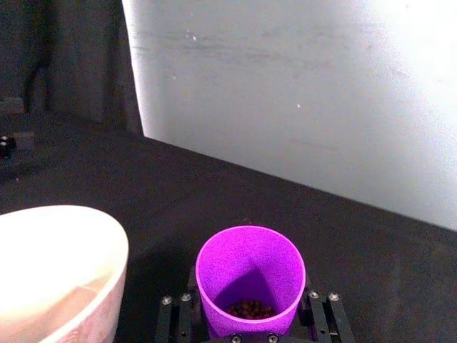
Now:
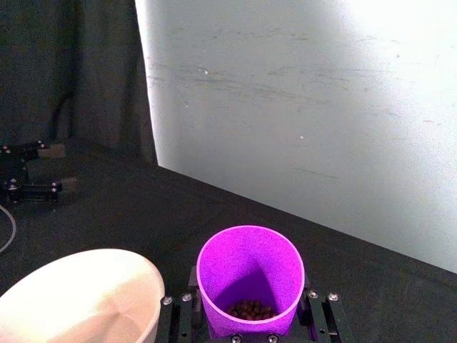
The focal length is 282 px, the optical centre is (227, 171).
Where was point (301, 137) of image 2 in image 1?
[298, 106]
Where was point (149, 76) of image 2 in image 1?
[134, 46]
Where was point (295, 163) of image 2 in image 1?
[292, 134]
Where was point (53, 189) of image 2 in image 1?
[3, 143]
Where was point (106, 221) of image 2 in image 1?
[78, 189]
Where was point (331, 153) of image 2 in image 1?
[331, 122]
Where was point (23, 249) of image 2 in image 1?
out of view
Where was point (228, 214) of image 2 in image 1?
[218, 181]
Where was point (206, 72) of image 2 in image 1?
[194, 38]
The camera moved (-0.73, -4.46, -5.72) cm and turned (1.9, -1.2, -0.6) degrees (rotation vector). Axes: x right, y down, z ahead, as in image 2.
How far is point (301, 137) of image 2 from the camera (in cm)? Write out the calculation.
Same point in image 1: (298, 106)
Lens distortion: small
With the camera's turn undone = (298, 106) rotated by (-1.9, 1.2, 0.6) degrees = (304, 116)
Disparity in y = 116 − 137 = -21 px
Pixels from centre = 116 − 171 = -55 px
Depth = (focal length × move down − pixels from centre × move ahead) / disparity = (282 × (-4.46) − (-55) × (-5.72)) / (-21) = (-1257.72 − 314.6) / (-21) = -1572.32 / (-21) = 74.9 cm
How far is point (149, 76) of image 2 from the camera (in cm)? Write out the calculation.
Same point in image 1: (134, 46)
Lens distortion: small
With the camera's turn undone = (134, 46) rotated by (-1.9, 1.2, 0.6) degrees = (143, 57)
Disparity in y = 57 − 76 = -19 px
Pixels from centre = 57 − 171 = -114 px
Depth = (focal length × move down − pixels from centre × move ahead) / disparity = (282 × (-4.46) − (-114) × (-5.72)) / (-19) = (-1257.72 − 652.08) / (-19) = -1909.8 / (-19) = 100.5 cm
